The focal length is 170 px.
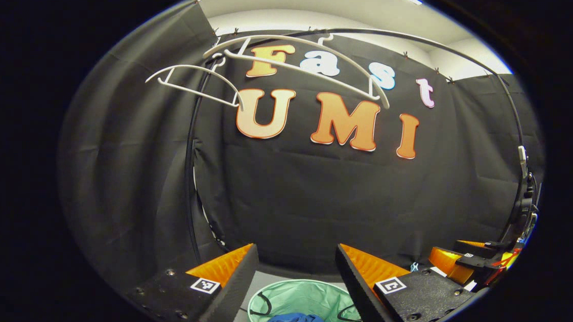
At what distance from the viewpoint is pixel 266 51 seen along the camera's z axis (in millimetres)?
800

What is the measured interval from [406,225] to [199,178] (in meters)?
1.263

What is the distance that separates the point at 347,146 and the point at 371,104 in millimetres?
297

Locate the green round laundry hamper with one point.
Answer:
[300,294]

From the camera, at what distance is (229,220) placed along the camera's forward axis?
2.846 feet

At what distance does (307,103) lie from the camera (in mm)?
780

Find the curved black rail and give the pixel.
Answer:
(422, 41)

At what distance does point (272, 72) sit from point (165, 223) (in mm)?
1048

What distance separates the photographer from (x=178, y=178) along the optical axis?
700mm

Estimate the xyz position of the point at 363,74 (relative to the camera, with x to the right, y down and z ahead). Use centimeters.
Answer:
(42.0, -57.3, 73.1)

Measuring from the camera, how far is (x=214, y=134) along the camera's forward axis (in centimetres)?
84.2

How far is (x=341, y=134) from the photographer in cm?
76.2

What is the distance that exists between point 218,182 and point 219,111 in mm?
462

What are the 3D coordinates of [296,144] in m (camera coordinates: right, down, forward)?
(0.051, -0.092, 0.801)

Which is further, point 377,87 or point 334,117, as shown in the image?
point 334,117

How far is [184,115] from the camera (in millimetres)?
720

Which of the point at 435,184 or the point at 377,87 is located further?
the point at 435,184

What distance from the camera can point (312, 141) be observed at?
78.8 cm
